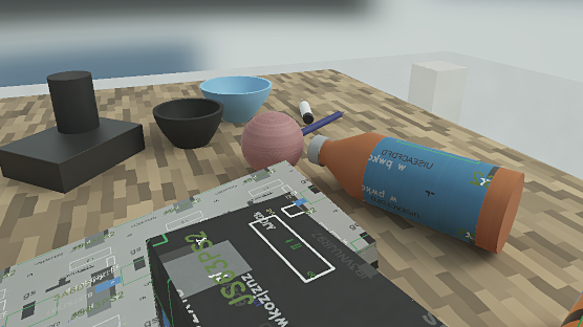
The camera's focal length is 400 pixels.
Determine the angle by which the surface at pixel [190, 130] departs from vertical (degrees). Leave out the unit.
20
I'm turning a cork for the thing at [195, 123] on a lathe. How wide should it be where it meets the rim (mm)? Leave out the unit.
77
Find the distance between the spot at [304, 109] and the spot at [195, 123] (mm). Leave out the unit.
186
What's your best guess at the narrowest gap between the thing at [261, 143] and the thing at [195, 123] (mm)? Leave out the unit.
56
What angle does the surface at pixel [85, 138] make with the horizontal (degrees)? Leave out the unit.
0
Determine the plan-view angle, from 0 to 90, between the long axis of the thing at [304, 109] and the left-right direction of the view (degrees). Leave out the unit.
86
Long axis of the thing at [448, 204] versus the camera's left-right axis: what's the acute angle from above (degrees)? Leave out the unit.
39
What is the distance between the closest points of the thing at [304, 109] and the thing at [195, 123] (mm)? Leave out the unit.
121
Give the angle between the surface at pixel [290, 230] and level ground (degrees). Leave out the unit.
0
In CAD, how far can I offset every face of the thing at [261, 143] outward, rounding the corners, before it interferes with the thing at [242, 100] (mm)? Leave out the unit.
93
